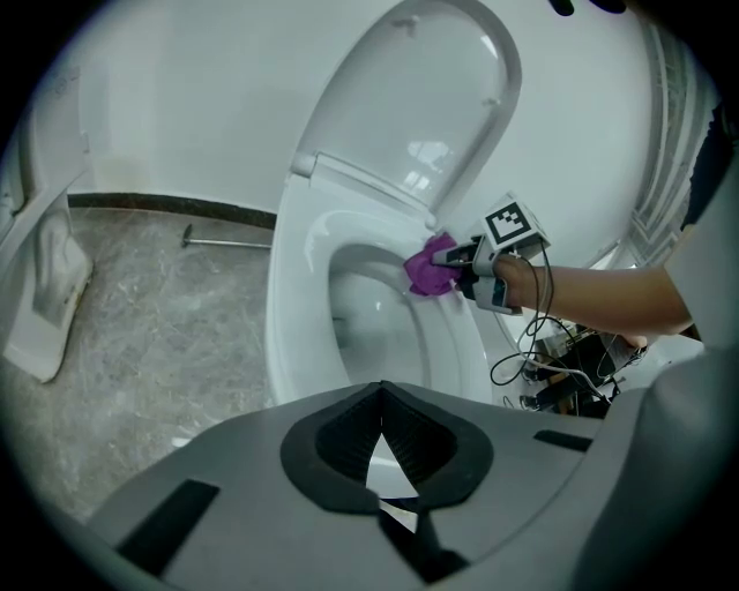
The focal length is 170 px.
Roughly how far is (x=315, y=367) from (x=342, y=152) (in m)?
0.39

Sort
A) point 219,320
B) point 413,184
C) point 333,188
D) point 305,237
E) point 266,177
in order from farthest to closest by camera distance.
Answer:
point 266,177
point 219,320
point 413,184
point 333,188
point 305,237

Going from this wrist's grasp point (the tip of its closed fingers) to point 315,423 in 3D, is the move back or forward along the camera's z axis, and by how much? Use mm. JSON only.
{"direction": "back", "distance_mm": 54}

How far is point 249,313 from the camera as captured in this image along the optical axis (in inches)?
20.85

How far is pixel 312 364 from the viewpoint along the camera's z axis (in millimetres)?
141

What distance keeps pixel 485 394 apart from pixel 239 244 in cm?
93.5

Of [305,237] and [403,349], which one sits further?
[403,349]

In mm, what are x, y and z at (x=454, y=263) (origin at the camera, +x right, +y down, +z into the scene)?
(136, -55, 287)

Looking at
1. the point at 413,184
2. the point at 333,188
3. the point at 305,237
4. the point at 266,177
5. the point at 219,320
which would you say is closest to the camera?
the point at 305,237

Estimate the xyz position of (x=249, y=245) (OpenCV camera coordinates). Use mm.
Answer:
(-544, -217, 648)

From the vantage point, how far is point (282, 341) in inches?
5.36

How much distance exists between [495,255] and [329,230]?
0.803 feet

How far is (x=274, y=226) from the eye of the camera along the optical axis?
0.75m

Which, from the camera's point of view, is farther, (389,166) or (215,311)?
(215,311)

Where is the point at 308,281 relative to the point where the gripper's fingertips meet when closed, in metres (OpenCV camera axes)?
(-0.082, -0.069, 0.077)

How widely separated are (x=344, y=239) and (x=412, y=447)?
0.27 m

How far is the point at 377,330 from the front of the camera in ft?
1.60

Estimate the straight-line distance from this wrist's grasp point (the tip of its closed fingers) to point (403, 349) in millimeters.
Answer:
341

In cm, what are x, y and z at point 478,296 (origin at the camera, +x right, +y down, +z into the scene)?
(16.2, 0.1, 25.3)

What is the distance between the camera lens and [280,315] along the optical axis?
0.15 metres

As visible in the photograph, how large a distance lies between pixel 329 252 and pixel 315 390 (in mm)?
173

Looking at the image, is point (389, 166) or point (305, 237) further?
point (389, 166)

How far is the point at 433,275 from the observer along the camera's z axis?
33.1cm

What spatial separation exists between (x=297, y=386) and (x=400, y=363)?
342mm

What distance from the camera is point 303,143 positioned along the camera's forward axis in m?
0.24

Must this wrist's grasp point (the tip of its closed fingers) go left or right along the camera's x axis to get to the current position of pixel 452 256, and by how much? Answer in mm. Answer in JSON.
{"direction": "right", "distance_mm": 125}

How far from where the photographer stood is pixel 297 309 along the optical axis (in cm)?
16.0
